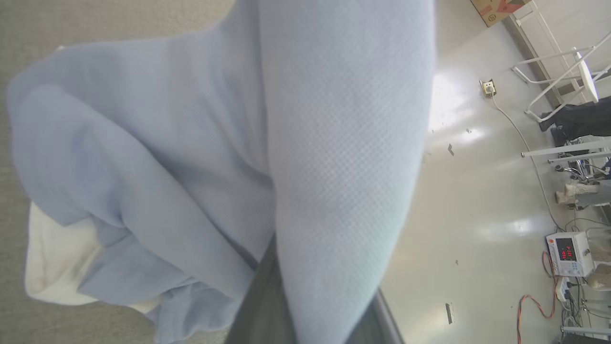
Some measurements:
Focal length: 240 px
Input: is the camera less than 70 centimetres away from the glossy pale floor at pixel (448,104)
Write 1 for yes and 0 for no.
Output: 0
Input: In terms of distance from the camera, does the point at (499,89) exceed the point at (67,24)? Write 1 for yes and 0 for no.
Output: 1
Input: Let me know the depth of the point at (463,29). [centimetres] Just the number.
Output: 146
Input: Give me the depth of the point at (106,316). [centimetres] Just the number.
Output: 14
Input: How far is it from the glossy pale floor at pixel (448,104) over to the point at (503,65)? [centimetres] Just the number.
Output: 103
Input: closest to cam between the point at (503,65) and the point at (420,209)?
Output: point at (420,209)
